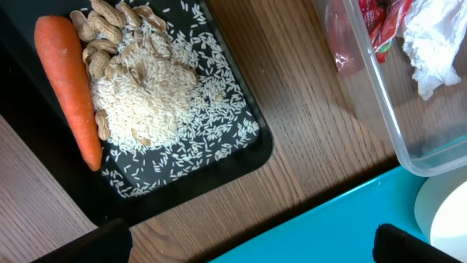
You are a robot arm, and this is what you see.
Which way is the black tray at pixel x=30, y=110, left or right of the gripper jaws? Answer: left
Along the line the hand is pointing, how far ahead of the fingertips does the white napkin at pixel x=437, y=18 lie in cm? Answer: around 15.5 centimeters
By how much, and which way, is the carrot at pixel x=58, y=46 off to the side of the gripper in cm? Answer: 15.2 centimeters to the left
Can you tell how far the teal tray at pixel x=314, y=251 is from the camera in cm? Answer: around 30.5 centimeters
What's the remaining forward stroke to the carrot in cm? Answer: around 14.0 centimeters
